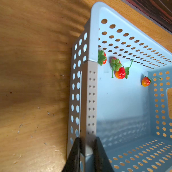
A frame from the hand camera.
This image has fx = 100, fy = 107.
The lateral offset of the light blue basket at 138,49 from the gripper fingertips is 110 mm to the right.
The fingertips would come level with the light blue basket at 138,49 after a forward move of 141 mm.
